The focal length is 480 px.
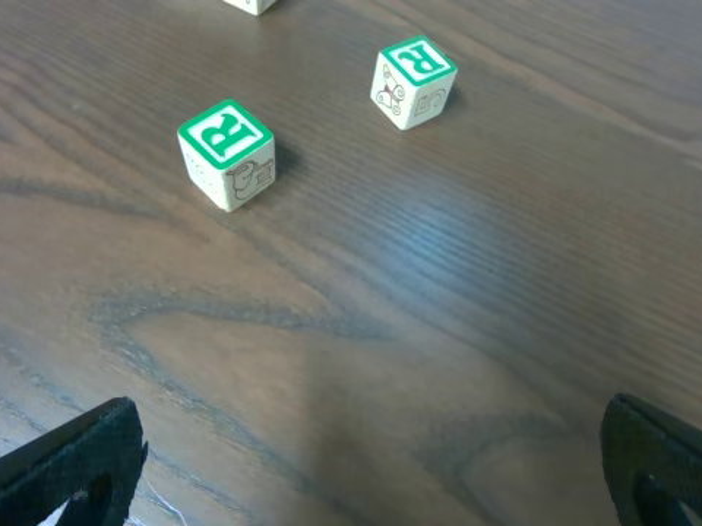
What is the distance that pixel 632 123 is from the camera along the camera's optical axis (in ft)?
0.899

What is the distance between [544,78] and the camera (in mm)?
283

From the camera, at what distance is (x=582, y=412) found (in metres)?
0.190

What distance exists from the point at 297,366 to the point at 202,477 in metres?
0.050

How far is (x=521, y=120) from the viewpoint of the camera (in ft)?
0.864

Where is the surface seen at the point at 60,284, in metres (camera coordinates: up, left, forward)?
(-0.008, 0.115, 0.191)

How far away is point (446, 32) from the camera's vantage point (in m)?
0.292

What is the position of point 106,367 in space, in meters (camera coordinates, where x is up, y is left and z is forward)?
(-0.039, 0.091, 0.178)

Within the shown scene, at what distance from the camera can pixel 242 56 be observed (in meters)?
0.261

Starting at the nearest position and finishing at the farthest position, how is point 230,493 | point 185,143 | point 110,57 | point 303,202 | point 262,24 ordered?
point 230,493, point 185,143, point 303,202, point 110,57, point 262,24

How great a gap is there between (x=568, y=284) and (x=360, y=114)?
13.5cm

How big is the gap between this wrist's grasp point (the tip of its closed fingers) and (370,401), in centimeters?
9.0

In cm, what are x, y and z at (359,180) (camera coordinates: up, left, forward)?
(4.0, -0.4, 23.1)

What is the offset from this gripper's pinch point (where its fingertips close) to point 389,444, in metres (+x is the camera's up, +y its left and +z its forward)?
(-0.033, -0.012, 0.081)

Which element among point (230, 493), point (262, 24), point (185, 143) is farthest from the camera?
point (262, 24)

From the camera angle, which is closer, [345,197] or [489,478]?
[489,478]

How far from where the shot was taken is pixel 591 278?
0.723 feet

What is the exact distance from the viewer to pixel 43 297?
18.7 centimetres

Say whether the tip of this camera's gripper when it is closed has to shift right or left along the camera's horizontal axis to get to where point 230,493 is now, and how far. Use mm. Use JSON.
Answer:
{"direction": "left", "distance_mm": 44}

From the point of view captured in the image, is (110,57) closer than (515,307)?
No

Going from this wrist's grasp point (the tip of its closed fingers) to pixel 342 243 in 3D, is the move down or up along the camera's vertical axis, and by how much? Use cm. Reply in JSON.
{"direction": "up", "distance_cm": 4.3}

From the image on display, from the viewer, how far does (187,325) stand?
0.618 feet

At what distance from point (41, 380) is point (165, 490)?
0.061 metres

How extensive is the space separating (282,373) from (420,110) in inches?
5.85

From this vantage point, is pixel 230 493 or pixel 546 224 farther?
pixel 546 224

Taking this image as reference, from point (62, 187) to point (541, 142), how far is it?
0.239m

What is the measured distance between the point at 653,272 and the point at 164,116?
25.2 cm
